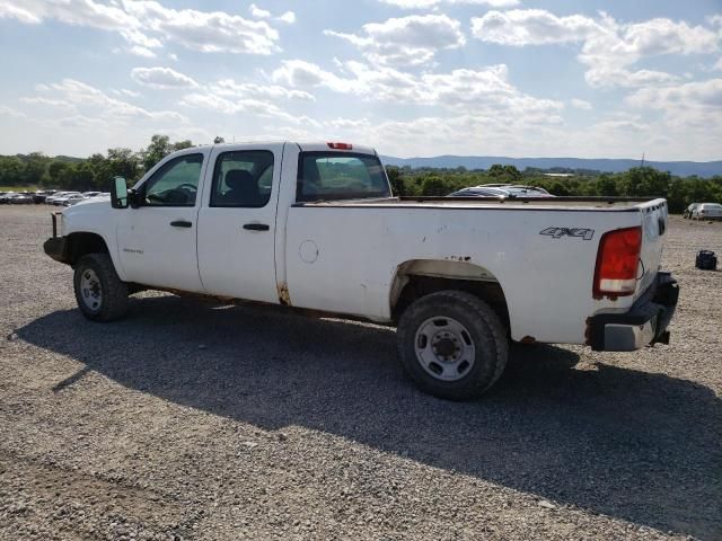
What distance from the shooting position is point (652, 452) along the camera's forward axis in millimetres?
3652

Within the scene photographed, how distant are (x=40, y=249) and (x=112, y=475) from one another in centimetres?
1286

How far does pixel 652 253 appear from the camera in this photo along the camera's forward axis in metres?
4.16

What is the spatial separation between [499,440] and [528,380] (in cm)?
126

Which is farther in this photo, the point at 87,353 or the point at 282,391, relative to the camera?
the point at 87,353

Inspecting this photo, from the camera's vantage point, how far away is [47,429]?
3.89 metres

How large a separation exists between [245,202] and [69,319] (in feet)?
10.2

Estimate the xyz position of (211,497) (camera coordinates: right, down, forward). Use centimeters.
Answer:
(-82, 125, 309)

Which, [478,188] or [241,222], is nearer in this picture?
[241,222]

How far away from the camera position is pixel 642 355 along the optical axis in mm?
5695

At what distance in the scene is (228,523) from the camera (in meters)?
2.87

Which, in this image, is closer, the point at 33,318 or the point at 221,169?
the point at 221,169

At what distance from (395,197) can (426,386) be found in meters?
2.48

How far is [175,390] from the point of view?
182 inches

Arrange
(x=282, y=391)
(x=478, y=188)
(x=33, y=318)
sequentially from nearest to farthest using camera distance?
1. (x=282, y=391)
2. (x=33, y=318)
3. (x=478, y=188)

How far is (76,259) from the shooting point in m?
6.89

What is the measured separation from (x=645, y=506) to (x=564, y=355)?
2.64 m

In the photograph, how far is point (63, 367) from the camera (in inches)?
201

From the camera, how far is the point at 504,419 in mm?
4133

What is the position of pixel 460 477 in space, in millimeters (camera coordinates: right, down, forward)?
(591, 1226, 3336)

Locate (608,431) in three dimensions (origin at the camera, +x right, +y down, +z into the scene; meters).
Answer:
(1.74, 1.13, 3.96)

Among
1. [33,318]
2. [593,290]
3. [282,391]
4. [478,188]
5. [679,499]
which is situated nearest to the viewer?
[679,499]

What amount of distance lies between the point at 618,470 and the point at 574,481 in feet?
1.11
